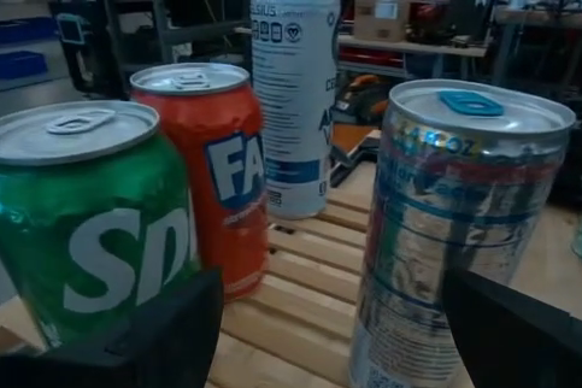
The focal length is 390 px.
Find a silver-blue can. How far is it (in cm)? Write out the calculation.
Location: (458, 246)
Endpoints: (368, 235), (515, 274)
Apparent size = sqrt((515 - 368)**2 + (274 - 235)**2) = 152 px
Physical size ~ 4.8 cm
Depth = focal length * physical size / apparent size = 390 * 4.8 / 152 = 12.3 cm
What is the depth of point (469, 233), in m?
0.110
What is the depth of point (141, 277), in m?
0.127
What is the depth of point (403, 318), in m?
0.134
